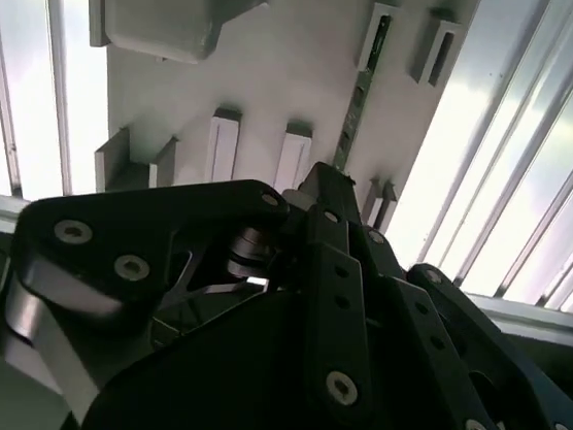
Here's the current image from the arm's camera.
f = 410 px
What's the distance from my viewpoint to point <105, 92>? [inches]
10.7 in
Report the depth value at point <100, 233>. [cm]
7.8 cm
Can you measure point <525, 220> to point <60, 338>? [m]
0.320 m
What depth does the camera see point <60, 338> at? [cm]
7.1 cm
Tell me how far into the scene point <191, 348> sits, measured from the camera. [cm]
7.0 cm
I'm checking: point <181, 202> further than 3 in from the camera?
yes
